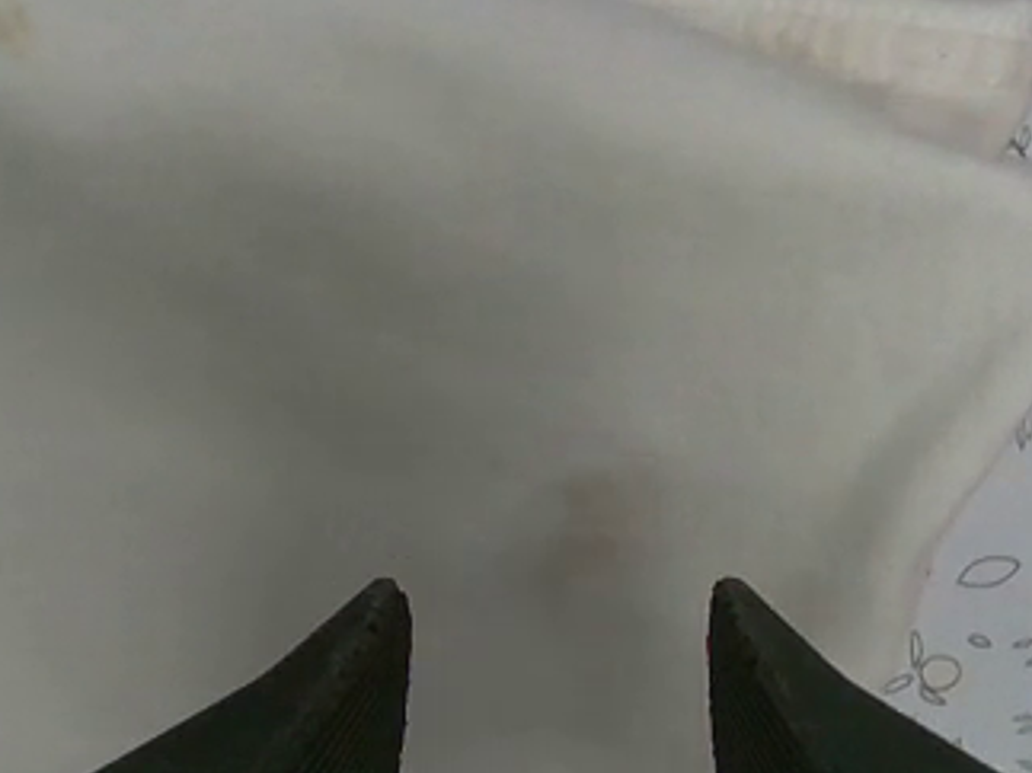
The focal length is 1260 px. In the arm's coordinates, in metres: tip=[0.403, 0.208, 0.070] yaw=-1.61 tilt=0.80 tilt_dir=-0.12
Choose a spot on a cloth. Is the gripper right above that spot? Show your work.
Cloth: at (113, 231)
Spot straight below the gripper: (541, 567)
Gap right in the image ~ -0.052 m
Gap up in the image ~ 0.044 m
Image right, in the arm's axes = (cos(yaw), sin(yaw)) = (cos(-1.61), sin(-1.61)) = (-0.039, -0.999)
Image up, in the arm's axes = (-sin(yaw), cos(yaw)) = (0.999, -0.039)
Move = gap right * image right + gap up * image up = -0.052 * (-0.039, -0.999) + 0.044 * (0.999, -0.039) = (0.046, 0.050) m
New position = tip + move = (0.403, 0.208) + (0.046, 0.050) = (0.449, 0.258) m
Length of the move = sqrt(0.046**2 + 0.050**2) = 0.068 m
Lined up (within 0.02 m)? 0.068 >= 0.02, so no
